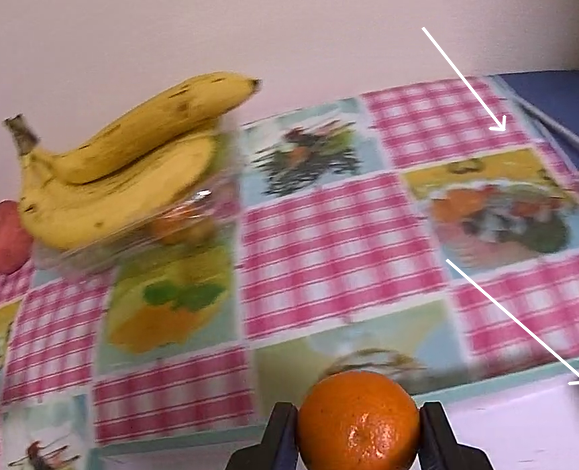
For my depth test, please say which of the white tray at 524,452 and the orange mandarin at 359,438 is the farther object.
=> white tray
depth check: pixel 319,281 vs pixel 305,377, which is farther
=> pixel 319,281
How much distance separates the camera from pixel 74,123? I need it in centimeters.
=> 39.2
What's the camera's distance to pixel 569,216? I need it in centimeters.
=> 22.8
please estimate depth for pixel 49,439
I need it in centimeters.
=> 24.1
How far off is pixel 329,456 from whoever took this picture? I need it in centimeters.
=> 9.5
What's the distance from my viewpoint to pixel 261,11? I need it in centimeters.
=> 33.6
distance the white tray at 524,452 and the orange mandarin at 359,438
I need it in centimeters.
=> 12.4
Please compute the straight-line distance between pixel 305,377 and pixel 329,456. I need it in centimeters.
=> 11.9
